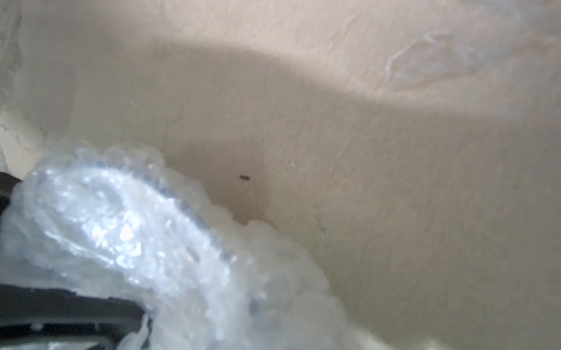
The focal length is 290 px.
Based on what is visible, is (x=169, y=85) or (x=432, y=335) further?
(x=169, y=85)

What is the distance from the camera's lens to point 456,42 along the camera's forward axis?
87 mm

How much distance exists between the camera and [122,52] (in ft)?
0.464

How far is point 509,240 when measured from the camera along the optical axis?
8.9 centimetres

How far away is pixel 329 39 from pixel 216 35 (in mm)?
50

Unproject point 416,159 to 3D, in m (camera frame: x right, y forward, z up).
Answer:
(0.044, 0.096, 0.005)

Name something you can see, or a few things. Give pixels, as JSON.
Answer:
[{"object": "bowl", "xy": [154, 204]}]

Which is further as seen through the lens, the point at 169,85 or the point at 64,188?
the point at 169,85

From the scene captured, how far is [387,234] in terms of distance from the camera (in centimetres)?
10.3

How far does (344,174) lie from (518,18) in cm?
6.5

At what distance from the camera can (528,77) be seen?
3.21 inches

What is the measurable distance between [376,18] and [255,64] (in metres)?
0.047

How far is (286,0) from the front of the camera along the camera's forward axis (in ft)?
0.345

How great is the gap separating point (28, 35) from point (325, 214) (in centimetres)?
21.3

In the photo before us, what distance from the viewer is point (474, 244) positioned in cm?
9.3

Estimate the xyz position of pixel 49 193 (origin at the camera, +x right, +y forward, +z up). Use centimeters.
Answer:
(-7.3, 8.9, -0.5)

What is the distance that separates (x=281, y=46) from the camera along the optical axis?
0.355 feet
